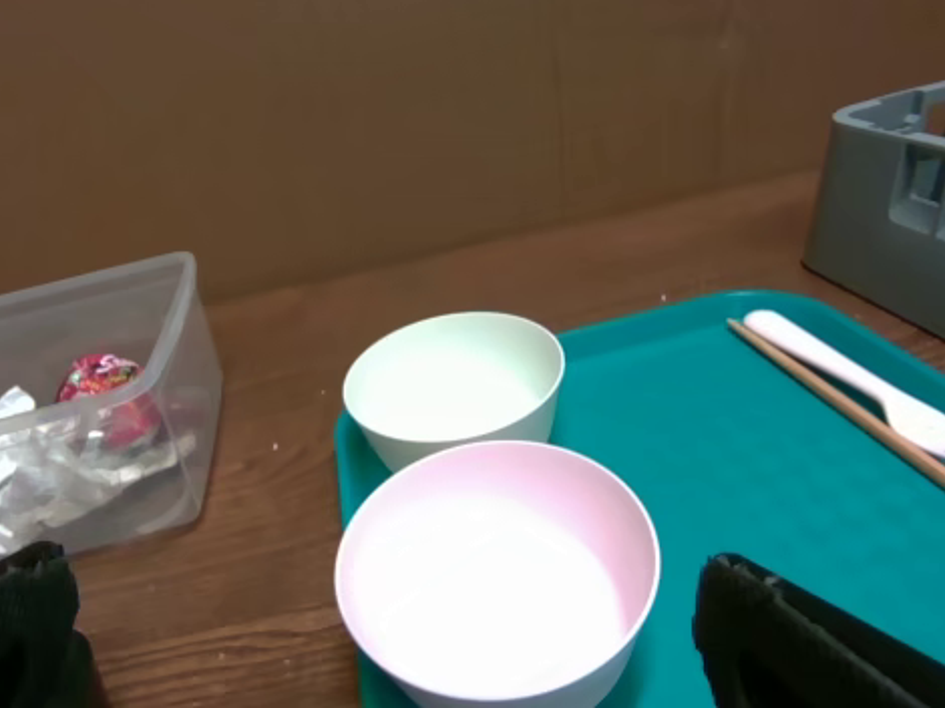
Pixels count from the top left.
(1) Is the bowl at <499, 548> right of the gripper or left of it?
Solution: right
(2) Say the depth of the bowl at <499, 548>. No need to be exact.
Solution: 0.28 meters
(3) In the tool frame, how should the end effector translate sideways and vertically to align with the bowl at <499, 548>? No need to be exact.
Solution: 0.05 meters to the right; 0.13 meters down
